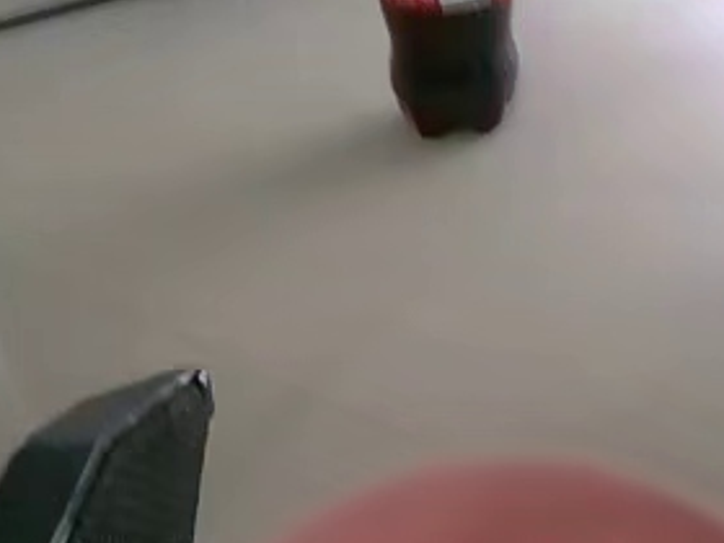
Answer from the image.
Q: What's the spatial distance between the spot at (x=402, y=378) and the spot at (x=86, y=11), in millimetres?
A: 462mm
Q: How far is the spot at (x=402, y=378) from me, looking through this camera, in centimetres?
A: 33.5cm
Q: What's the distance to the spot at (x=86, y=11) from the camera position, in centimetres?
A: 69.7cm
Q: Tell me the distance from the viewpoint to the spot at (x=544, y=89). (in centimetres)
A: 50.4cm
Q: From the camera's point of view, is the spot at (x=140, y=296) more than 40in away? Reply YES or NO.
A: NO
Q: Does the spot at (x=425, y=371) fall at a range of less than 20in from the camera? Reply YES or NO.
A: YES
